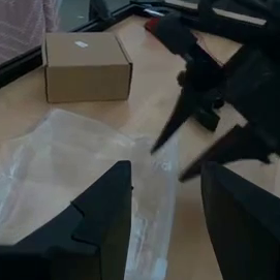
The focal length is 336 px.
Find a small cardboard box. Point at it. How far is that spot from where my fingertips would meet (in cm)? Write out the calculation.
Where the fingertips would meet: pixel (167, 177), depth ≈ 11.0 cm
Small cardboard box: pixel (85, 66), depth ≈ 39.1 cm
Ahead = object depth - fingertip depth = 39.1 - 11.0 = 28.1 cm
Right of the fingertips ≈ -7.0 cm
Down from the fingertips ≈ -8.0 cm
Distance = √(ahead² + right² + down²) = √(28.1² + (-7.0)² + (-8.0)²) = 30.0 cm
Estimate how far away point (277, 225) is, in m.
0.065
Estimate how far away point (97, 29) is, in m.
0.602
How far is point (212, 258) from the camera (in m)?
0.256
